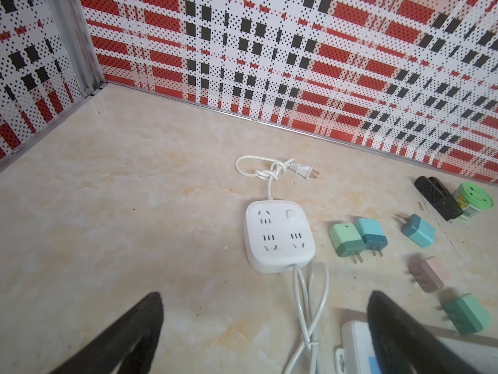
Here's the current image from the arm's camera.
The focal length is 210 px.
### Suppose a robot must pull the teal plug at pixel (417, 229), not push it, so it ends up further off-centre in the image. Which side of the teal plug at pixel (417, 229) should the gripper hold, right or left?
right

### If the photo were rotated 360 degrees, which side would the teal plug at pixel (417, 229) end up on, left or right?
right

